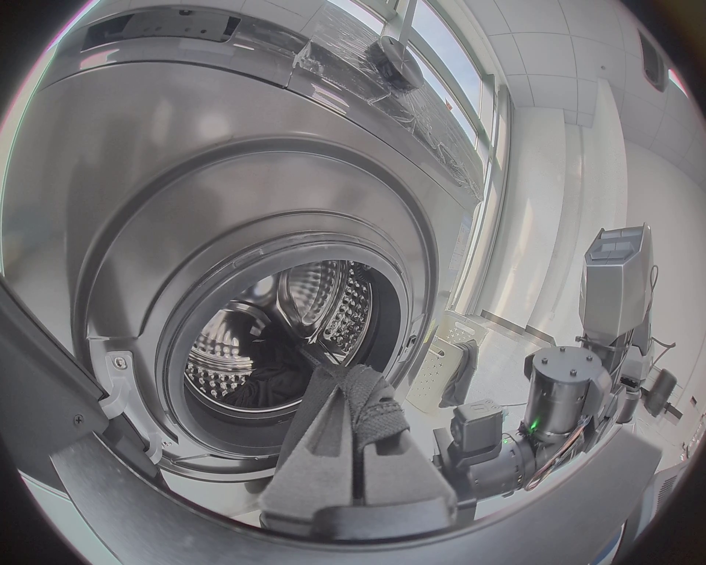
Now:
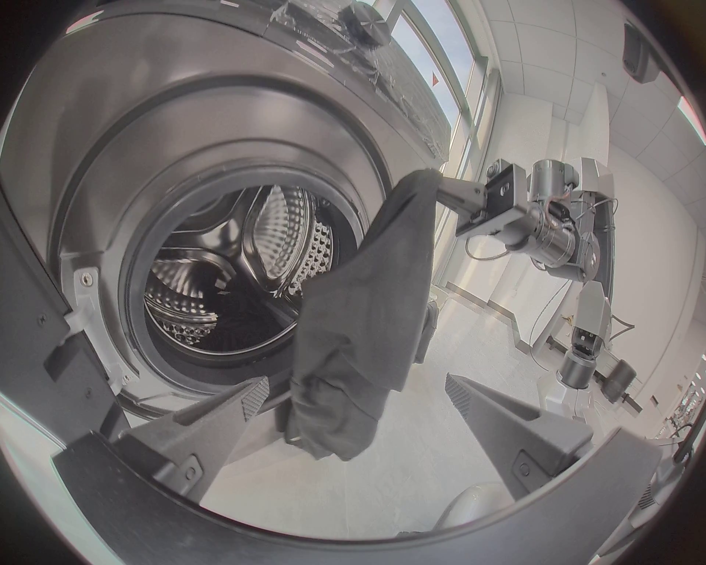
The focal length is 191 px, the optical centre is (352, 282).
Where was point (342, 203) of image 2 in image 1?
[386, 267]
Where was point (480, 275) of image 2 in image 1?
[516, 299]
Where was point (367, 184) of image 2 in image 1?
[409, 242]
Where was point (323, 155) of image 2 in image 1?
[365, 220]
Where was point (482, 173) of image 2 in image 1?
[506, 195]
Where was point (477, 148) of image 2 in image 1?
[498, 169]
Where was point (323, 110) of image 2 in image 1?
[362, 171]
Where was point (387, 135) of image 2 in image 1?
[427, 188]
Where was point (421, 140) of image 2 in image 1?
[458, 185]
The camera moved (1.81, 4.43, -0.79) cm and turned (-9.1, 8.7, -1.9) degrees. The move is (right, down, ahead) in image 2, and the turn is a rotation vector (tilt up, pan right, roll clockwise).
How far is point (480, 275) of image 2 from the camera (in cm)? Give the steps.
Same point in image 1: (516, 299)
Lens distortion: too large to triangulate
Estimated depth ≈ 205.5 cm
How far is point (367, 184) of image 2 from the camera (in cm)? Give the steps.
Same point in image 1: (409, 242)
Lens distortion: too large to triangulate
Estimated depth ≈ 23.2 cm
